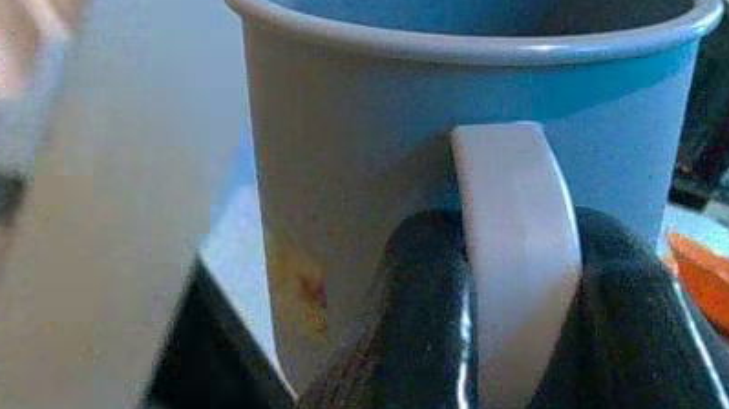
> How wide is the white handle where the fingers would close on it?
approx. 11 mm
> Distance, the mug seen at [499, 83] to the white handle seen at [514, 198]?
approx. 20 mm
